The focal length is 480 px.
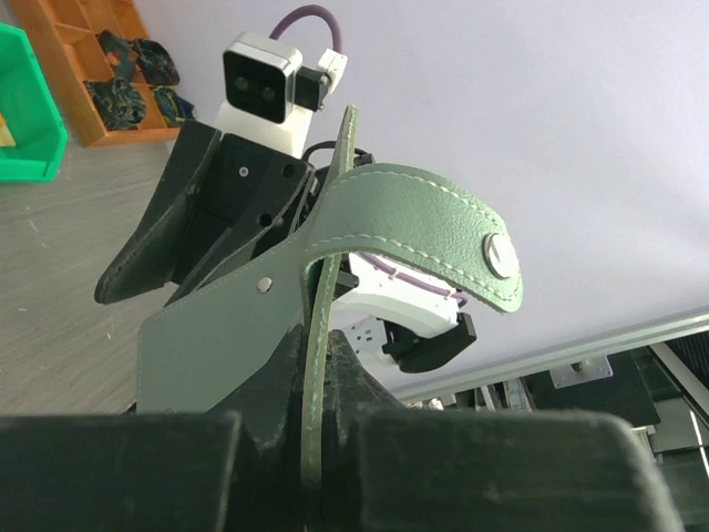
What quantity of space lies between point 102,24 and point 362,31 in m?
0.447

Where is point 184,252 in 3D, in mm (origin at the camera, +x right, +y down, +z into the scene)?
(-104, -8, 286)

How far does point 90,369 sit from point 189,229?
0.410m

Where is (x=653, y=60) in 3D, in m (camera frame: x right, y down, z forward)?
(0.462, -0.319, 0.774)

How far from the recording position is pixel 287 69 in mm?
263

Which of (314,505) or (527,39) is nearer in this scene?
(314,505)

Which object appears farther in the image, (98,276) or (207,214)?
(98,276)

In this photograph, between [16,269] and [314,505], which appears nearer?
[314,505]

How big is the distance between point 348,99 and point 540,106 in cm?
32.6

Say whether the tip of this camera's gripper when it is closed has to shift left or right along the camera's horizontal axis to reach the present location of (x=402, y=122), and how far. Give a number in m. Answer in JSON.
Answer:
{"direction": "right", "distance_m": 0.098}

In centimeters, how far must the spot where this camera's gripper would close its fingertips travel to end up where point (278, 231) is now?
13.8

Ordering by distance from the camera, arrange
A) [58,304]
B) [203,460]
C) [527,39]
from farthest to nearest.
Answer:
1. [527,39]
2. [58,304]
3. [203,460]

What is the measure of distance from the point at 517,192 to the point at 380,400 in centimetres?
84.5

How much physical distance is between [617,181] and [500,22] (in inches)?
12.88

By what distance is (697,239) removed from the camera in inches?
32.86

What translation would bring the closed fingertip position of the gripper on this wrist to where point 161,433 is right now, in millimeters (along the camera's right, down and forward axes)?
(0, -7, -117)

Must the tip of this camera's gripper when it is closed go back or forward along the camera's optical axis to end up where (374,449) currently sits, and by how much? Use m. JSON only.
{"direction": "back", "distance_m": 0.117}

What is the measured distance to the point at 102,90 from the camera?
696 mm

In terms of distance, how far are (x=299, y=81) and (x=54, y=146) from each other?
0.453 meters

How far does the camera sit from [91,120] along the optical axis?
682 millimetres

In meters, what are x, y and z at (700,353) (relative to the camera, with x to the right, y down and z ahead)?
(3.004, 0.759, 4.352)

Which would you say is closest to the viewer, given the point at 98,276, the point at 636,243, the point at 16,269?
the point at 16,269

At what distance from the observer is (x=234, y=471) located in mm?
35

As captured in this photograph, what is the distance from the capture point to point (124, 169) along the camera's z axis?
77.6cm

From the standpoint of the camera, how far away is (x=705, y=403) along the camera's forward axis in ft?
13.887

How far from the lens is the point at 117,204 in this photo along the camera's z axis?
73.2cm

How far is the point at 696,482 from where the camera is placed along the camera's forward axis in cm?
436.5
